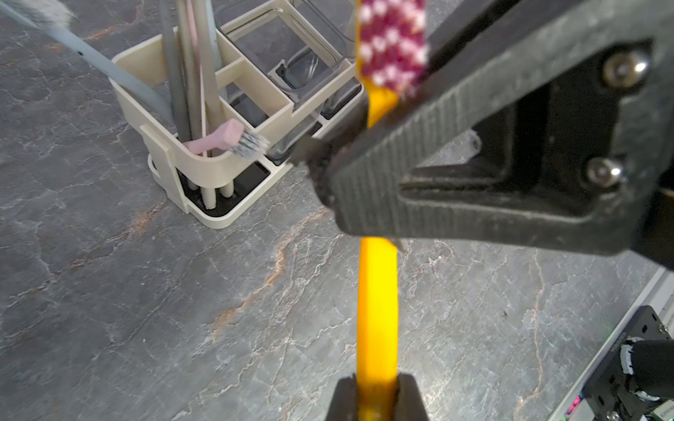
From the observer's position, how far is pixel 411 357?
29.0 cm

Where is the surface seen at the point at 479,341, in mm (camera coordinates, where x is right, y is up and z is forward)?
(153, -131, 316)

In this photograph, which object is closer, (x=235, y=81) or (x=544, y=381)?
(x=235, y=81)

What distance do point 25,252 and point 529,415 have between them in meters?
0.458

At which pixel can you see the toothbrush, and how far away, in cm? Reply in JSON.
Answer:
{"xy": [378, 302], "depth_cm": 8.2}

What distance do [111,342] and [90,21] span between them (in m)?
0.272

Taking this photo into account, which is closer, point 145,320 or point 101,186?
point 145,320

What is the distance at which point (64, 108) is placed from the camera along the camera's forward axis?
0.926 feet

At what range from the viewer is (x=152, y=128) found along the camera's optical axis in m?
0.190

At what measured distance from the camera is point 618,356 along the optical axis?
35.4 cm

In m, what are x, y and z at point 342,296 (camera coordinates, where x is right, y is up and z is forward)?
(0.007, -0.076, 0.292)

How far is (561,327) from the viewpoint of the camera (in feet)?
1.160

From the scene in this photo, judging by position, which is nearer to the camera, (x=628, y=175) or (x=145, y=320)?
(x=628, y=175)

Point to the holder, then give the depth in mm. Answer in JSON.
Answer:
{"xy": [208, 171], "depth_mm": 196}

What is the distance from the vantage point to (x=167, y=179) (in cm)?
23.9

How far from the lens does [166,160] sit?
0.673 feet

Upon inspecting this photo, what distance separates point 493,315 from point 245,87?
1.062 ft

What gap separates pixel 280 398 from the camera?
250 millimetres

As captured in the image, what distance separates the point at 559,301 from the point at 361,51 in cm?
43.3
